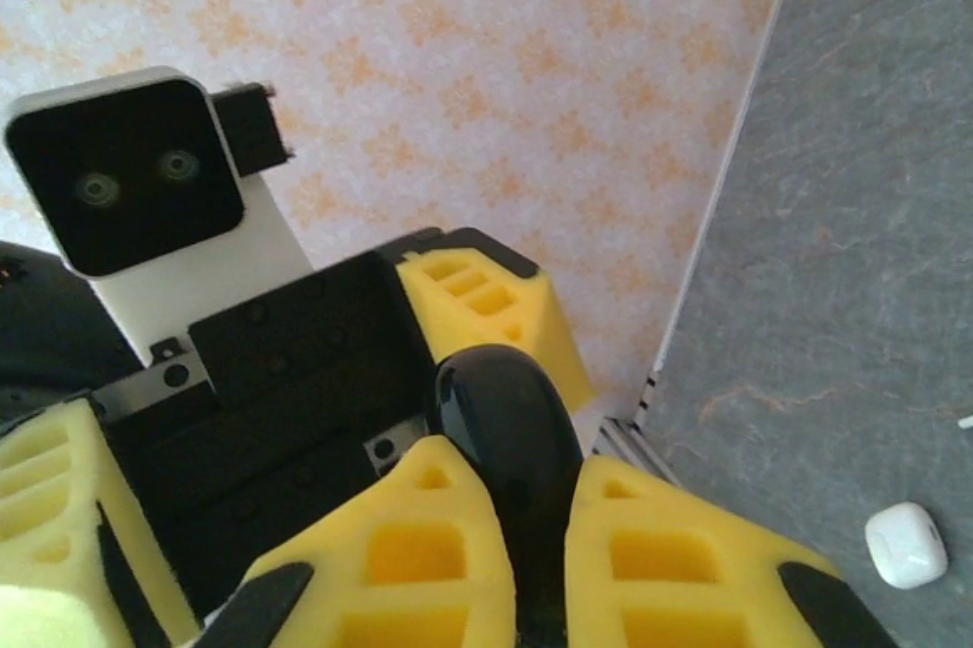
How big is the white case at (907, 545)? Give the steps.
Real size: about 4.4 cm
Opposite edges: (873, 559), (940, 532)
Size in pixels = sqrt((940 - 873)^2 + (559 - 532)^2) = 72 px
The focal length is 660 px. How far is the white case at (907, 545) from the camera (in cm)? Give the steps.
Depth = focal length * real size / size in pixels = 660 * 4.4 / 72 = 40.3 cm
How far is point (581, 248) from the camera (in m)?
0.780
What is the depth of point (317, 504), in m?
0.169
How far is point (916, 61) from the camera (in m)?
0.501
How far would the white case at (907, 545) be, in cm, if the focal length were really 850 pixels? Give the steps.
Depth = focal length * real size / size in pixels = 850 * 4.4 / 72 = 51.9 cm
